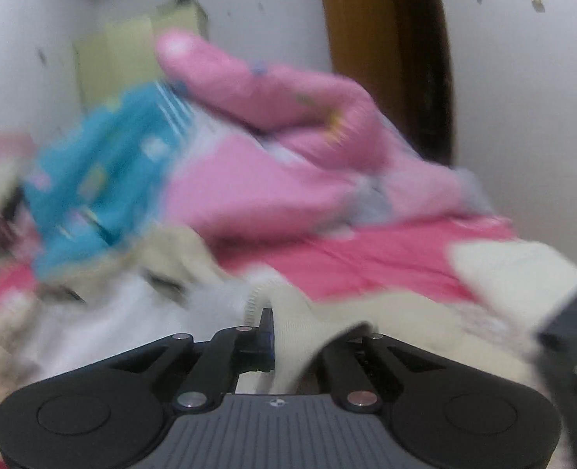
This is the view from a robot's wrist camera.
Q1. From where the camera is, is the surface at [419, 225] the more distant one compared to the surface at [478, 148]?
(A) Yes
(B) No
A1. (B)

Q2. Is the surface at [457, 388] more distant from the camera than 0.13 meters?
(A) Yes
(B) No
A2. (B)

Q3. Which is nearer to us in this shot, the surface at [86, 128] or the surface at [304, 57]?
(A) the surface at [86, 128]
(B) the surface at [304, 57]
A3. (A)

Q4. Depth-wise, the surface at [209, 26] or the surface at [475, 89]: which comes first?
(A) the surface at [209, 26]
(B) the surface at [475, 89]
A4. (B)

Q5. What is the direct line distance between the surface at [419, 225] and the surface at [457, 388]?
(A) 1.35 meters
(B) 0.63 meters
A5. (B)

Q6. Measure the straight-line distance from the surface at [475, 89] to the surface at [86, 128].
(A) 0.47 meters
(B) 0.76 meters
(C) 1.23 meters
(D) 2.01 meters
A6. (D)

